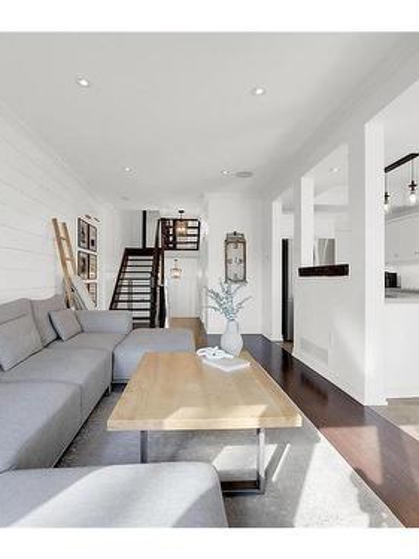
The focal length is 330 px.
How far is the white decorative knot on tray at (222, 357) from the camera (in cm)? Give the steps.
Opposite edges: (197, 349), (246, 367)
Actual size ≈ 35.6 cm
Apparent size = √((246 - 197)² + (367 - 349)²) = 52 px
Distance from the camera = focal length · actual size / apparent size = 330 · 35.6 / 52 = 225.9 cm
